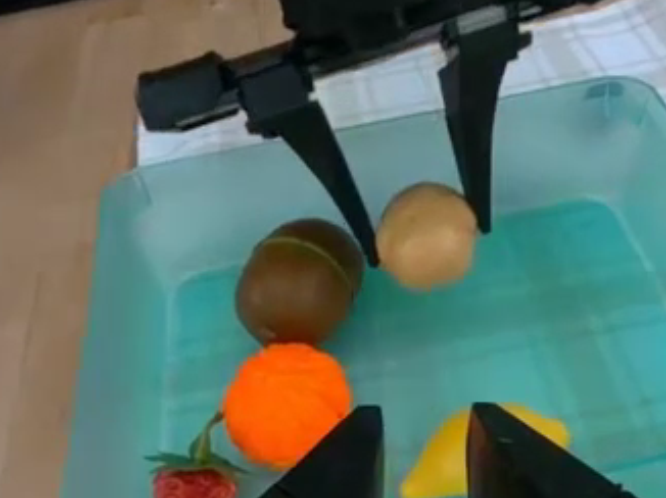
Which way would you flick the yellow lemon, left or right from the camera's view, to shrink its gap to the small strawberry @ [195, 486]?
left
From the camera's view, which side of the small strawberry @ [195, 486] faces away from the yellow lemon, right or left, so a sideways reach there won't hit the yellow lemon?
left
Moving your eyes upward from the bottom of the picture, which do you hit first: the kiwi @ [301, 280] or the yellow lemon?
the yellow lemon
